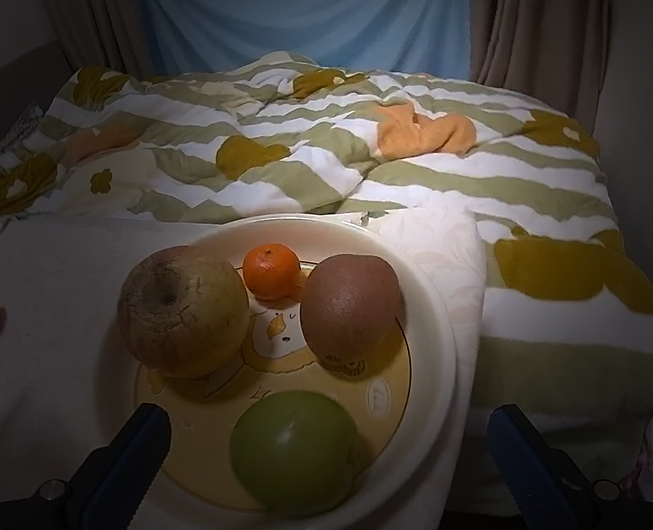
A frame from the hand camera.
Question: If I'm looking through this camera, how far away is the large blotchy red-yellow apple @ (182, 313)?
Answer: The camera's distance to the large blotchy red-yellow apple @ (182, 313) comes out to 6.6 inches.

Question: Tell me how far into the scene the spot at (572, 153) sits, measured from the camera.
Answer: Measured from the camera, the spot at (572, 153) is 26.3 inches away.

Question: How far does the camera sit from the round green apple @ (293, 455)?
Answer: The round green apple @ (293, 455) has a depth from the camera of 5.0 inches.

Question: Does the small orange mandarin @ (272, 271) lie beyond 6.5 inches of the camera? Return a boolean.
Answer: true

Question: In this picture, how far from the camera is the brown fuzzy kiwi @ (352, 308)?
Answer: The range from the camera to the brown fuzzy kiwi @ (352, 308) is 7.3 inches.

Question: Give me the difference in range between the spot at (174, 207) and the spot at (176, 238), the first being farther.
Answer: The depth of the spot at (174, 207) exceeds that of the spot at (176, 238) by 13.8 inches.

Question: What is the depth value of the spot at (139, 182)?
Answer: The range from the camera to the spot at (139, 182) is 29.1 inches.

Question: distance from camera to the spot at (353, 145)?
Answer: The spot at (353, 145) appears at a camera distance of 26.5 inches.

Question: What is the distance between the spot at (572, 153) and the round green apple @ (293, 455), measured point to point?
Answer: The Euclidean distance from the spot at (572, 153) to the round green apple @ (293, 455) measures 32.6 inches.

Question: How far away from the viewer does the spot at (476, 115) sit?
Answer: From the look of it, the spot at (476, 115) is 30.3 inches from the camera.

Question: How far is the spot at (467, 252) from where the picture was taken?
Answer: The distance from the camera to the spot at (467, 252) is 9.8 inches.

